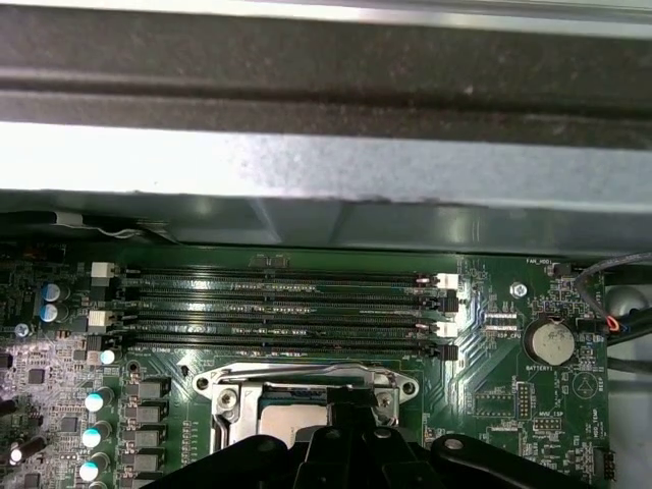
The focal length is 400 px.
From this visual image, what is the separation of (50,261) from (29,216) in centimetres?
5.9

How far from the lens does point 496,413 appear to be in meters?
0.186

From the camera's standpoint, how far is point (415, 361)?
18.7 centimetres

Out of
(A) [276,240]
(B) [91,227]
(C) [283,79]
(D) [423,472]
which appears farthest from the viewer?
(A) [276,240]

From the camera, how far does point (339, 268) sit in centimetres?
18.8

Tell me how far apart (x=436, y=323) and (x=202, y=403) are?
0.364ft

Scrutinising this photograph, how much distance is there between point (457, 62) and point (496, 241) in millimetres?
140

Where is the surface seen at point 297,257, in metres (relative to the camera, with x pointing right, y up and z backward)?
(-0.013, -0.004, -0.188)

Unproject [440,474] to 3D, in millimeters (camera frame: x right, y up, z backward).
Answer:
(27, -54, -96)

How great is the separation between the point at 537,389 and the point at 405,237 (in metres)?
0.100

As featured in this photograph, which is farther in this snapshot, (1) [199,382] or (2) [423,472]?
(1) [199,382]

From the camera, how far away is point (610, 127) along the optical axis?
4.2cm

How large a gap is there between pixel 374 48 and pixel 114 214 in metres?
0.137

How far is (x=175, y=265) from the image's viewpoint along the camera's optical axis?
7.32 inches

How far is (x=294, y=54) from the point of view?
0.131ft

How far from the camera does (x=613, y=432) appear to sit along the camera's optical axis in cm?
20.2

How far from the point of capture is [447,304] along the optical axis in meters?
0.176

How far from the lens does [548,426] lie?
0.187 m

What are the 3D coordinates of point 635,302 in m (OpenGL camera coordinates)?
(0.161, -0.027, -0.207)

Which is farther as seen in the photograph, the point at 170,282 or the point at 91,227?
the point at 170,282

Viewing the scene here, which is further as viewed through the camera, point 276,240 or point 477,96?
point 276,240

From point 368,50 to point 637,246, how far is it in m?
0.170

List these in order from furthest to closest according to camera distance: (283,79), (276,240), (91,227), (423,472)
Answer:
(276,240), (91,227), (423,472), (283,79)
